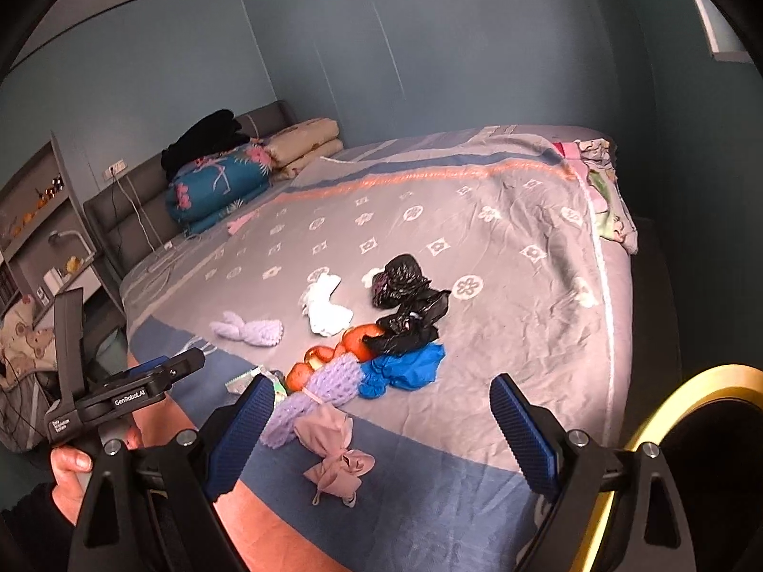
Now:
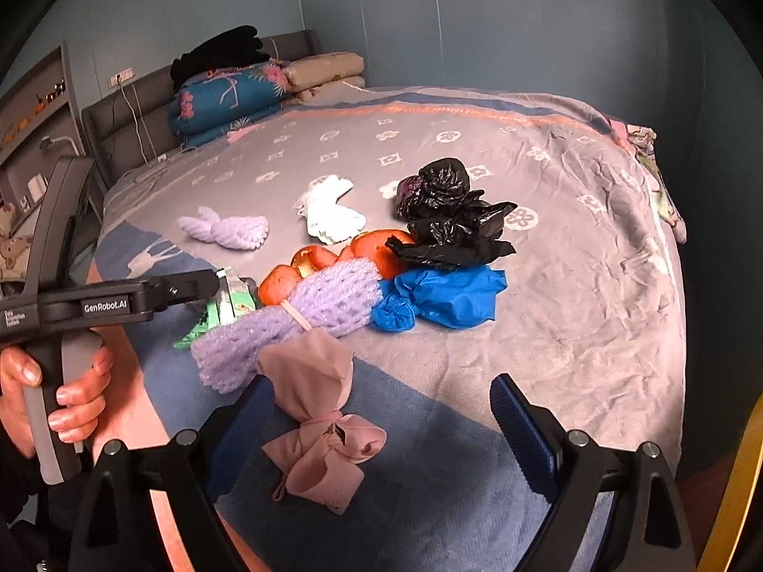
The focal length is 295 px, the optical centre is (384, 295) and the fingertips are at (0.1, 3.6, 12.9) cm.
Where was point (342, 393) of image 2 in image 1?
[346, 438]
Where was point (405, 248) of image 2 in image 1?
[374, 341]
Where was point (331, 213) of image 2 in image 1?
[326, 313]
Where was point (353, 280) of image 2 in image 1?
[343, 369]
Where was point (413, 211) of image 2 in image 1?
[385, 302]
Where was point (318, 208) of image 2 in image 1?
[316, 309]
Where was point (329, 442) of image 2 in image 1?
[340, 465]
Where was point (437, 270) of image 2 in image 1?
[393, 355]
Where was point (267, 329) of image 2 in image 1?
[297, 407]
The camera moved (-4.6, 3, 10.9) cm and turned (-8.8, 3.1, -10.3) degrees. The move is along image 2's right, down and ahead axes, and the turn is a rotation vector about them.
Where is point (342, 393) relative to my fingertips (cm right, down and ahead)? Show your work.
In image 1: (346, 438)
Lens distortion: too large to triangulate
Depth ≈ 13.9 cm
Right of the camera ≈ -2.1 cm
Down from the camera ≈ 4.8 cm
Offset = (right, down, depth) − fingertips = (-2.1, 4.8, 13.9) − (0.1, 3.6, 12.9) = (-2.2, 1.2, 1.0) cm
Between the fingers? maybe
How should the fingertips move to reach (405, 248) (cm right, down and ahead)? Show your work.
In image 1: (374, 341)
Lens distortion: small
Without the rotation = (374, 341) rotated by (8.8, -3.1, 10.3) degrees = (354, 292)
Shift in x = 354 − 405 = -51 px
Pixels from centre = 354 − 384 = -30 px
Depth = (focal length × move right − pixels from centre × move ahead) ÷ shift = (295 × (-4.6) − (-30) × 10.9) ÷ (-51) = (-1357 − (-327)) ÷ (-51) = -1030 ÷ (-51) = 20.2 cm
Right of the camera = (x − centre x) × depth ÷ focal length = (405 − 384) × 20.2 ÷ 295 = 1.4 cm
Down from the camera = (y − centre y) × depth ÷ focal length = (248 − 295) × 20.2 ÷ 295 = -3.2 cm
Offset = (right, down, depth) − fingertips = (1.4, -3.2, 20.2) − (0.1, 3.6, 12.9) = (1.3, -6.8, 7.3) cm
Between the fingers? no
